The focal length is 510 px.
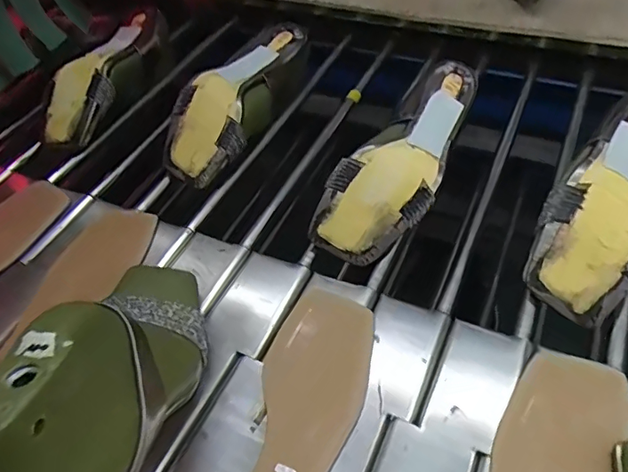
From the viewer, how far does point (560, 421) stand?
1.136ft

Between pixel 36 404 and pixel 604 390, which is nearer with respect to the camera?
pixel 36 404

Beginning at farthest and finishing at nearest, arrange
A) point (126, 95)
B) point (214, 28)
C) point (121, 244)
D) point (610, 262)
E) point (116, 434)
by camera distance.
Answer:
point (214, 28) > point (126, 95) > point (121, 244) > point (610, 262) > point (116, 434)

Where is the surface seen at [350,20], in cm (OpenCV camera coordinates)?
(5.3, -31.0, 72.9)

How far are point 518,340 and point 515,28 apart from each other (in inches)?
16.12

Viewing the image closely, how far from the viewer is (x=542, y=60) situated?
63.8cm

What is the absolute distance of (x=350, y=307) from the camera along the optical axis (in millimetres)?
420

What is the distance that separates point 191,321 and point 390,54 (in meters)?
0.463

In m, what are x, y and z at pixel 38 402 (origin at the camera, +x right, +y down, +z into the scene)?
(-0.123, 0.074, 0.225)

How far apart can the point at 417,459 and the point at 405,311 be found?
11.9 centimetres

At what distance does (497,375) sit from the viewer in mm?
378

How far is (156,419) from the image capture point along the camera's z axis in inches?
12.36

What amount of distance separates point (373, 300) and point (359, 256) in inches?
1.72

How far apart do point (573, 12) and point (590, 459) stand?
52.5cm

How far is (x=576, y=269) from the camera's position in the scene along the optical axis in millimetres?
398

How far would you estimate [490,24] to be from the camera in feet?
2.026

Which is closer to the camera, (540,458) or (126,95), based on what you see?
(540,458)

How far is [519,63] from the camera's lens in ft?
2.112

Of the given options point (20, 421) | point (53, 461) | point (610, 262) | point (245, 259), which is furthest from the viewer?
point (245, 259)

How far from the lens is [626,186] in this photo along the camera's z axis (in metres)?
0.394

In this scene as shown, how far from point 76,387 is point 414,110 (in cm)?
38.4

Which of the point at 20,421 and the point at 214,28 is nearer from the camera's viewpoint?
the point at 20,421

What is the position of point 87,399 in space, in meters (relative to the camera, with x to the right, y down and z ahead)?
(-0.116, 0.083, 0.259)
